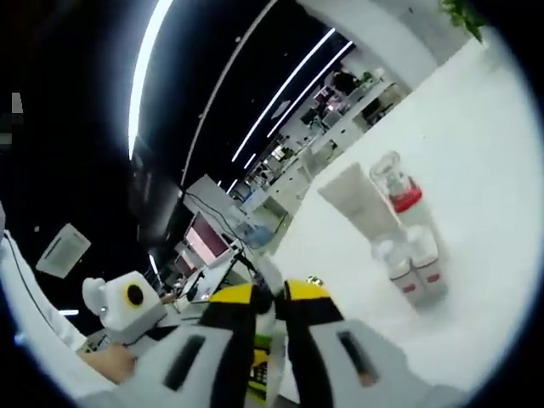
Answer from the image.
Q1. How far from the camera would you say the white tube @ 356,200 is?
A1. Somewhere near 17.6 cm.

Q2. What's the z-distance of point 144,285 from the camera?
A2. It's about 14.0 cm away.

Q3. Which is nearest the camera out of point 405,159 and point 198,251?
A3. It's point 405,159.

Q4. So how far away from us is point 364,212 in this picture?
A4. That's 17.8 cm.

